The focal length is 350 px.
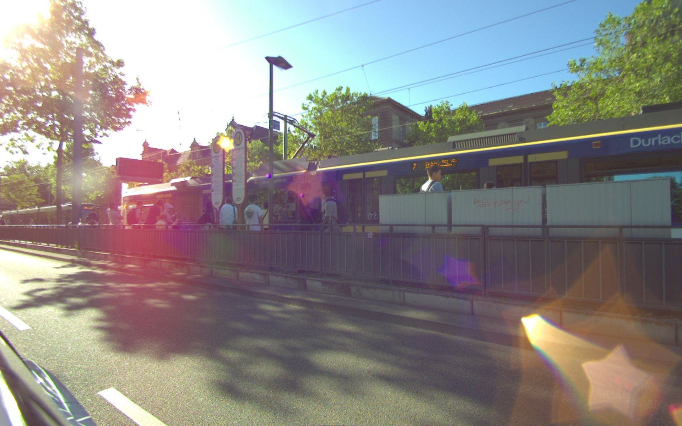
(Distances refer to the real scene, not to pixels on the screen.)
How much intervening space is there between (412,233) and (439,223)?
1.38 feet

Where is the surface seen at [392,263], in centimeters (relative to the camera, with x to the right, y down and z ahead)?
(88, 79, 552)

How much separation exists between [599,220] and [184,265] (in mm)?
8485

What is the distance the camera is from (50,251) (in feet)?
52.6

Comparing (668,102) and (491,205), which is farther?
(668,102)

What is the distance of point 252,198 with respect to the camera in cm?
874

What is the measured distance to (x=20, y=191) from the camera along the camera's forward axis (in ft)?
236

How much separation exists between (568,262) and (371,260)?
2659 mm

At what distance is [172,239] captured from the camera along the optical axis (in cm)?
963

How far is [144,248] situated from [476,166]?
9666mm

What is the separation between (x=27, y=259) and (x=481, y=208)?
18.6 metres

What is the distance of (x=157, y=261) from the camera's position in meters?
9.83

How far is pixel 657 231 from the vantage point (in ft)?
12.2

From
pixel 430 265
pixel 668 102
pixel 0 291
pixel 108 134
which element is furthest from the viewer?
pixel 108 134

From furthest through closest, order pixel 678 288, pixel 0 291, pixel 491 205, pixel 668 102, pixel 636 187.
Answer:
1. pixel 0 291
2. pixel 668 102
3. pixel 491 205
4. pixel 636 187
5. pixel 678 288

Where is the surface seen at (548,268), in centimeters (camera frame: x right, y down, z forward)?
(253, 65, 421)

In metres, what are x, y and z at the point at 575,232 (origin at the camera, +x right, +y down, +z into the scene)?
(2.83, 0.24, 4.17)

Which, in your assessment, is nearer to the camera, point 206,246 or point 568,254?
point 568,254

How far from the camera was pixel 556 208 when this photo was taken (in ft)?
14.1

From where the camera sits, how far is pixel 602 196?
401cm

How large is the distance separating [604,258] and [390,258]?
2686 millimetres

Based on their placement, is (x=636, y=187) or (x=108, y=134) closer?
(x=636, y=187)

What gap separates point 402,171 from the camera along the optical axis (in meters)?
9.54
